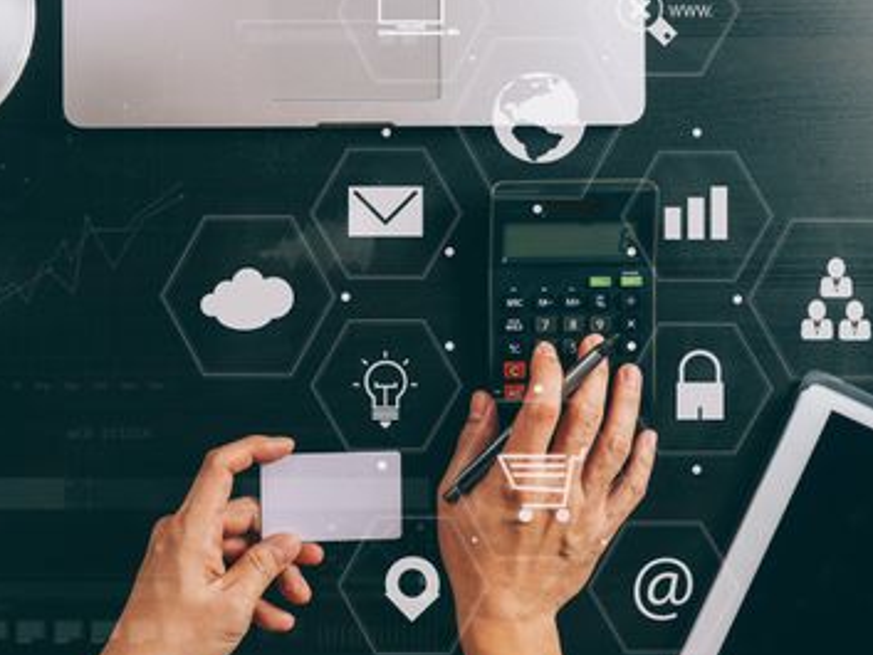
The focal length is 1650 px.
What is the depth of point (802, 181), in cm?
100.0
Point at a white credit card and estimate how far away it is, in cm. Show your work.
Position in the image: (335, 495)
Edge pixels: (260, 498), (401, 495)
Apparent span = sqrt((401 - 260)^2 + (498 - 495)^2) = 141 px
Actual span: about 8.5 cm
Distance = focal length * actual span / apparent span = 1650 * 8.5 / 141 = 99.5 cm
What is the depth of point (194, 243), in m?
1.00
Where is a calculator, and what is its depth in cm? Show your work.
Position in the image: (570, 273)
Edge pixels: (508, 399), (614, 181)
Apparent span = sqrt((614 - 508)^2 + (399 - 181)^2) = 242 px
Actual span: about 14.3 cm
Distance = focal length * actual span / apparent span = 1650 * 14.3 / 242 = 97.5 cm
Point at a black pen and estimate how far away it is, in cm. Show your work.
Position in the image: (505, 436)
Edge pixels: (446, 500), (617, 337)
Apparent span = sqrt((617 - 446)^2 + (500 - 337)^2) = 236 px
Actual span: about 13.9 cm
Distance = focal length * actual span / apparent span = 1650 * 13.9 / 236 = 97.2 cm
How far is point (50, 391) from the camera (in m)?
1.00
